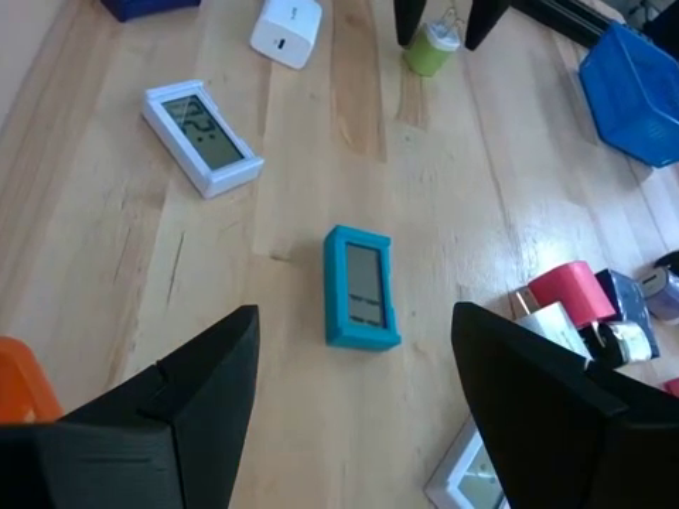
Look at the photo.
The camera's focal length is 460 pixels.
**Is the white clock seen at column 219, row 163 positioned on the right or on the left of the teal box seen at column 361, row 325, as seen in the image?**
left

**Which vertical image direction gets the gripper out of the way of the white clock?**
down

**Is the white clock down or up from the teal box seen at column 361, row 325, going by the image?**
up

